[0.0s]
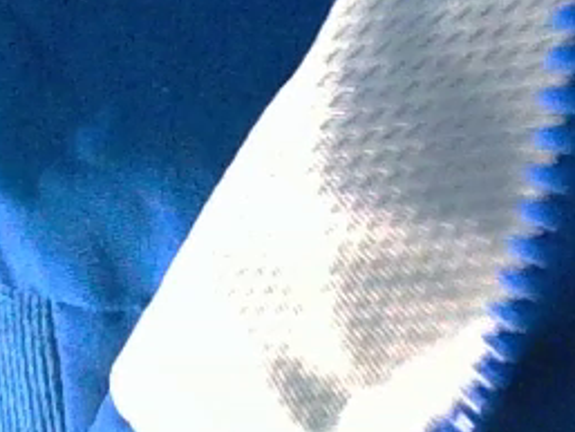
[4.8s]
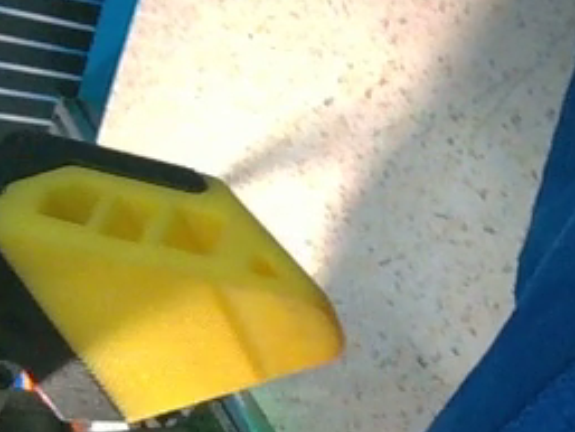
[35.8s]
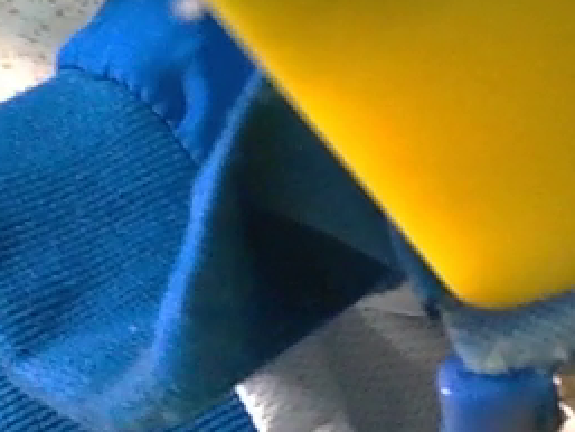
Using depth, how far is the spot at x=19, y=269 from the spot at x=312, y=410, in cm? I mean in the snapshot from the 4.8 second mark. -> 22.5
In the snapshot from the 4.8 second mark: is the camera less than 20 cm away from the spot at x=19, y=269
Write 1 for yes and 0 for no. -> 1
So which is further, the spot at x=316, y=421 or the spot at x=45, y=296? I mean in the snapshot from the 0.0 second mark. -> spot at x=45, y=296
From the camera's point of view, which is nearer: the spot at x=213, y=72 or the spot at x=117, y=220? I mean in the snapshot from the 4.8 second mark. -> spot at x=117, y=220
